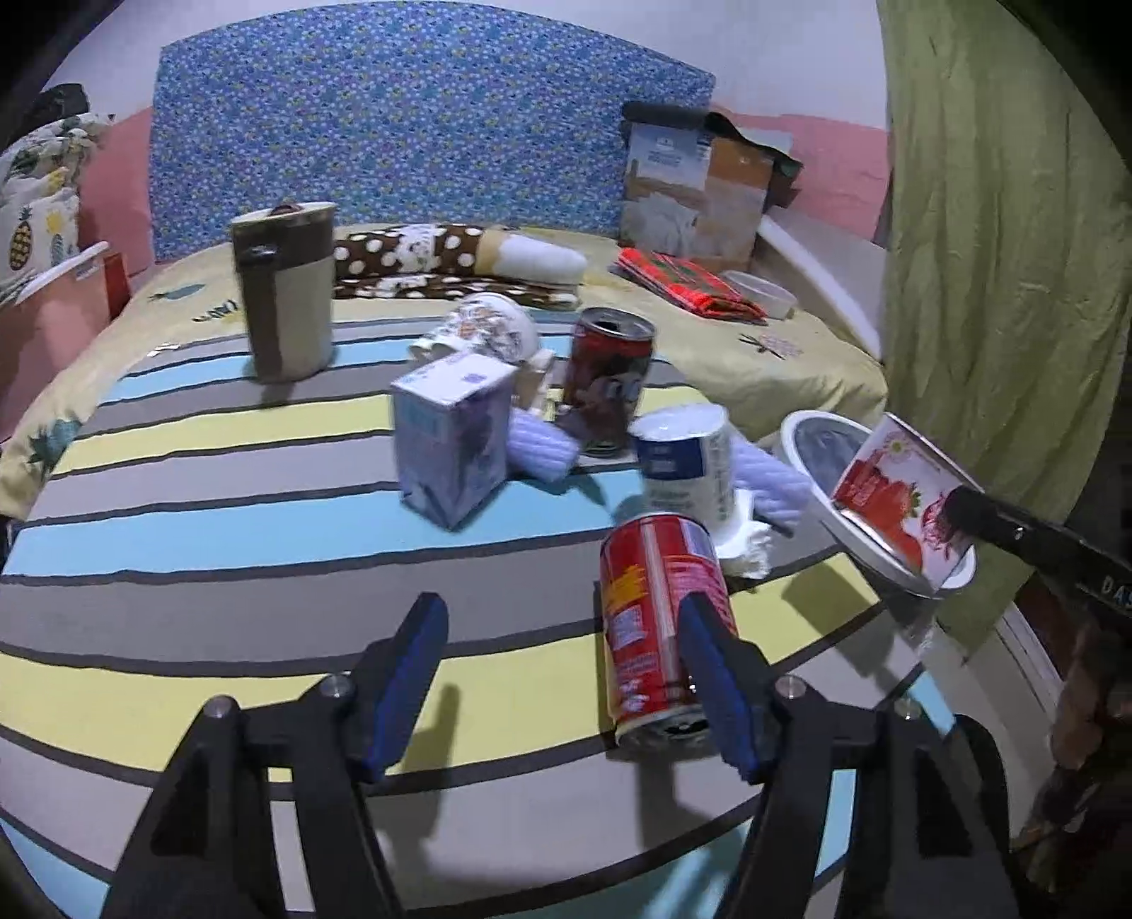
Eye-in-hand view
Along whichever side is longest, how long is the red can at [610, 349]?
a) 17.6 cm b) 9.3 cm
b
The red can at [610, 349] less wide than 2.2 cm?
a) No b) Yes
a
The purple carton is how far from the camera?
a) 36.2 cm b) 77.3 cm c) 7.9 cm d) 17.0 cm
d
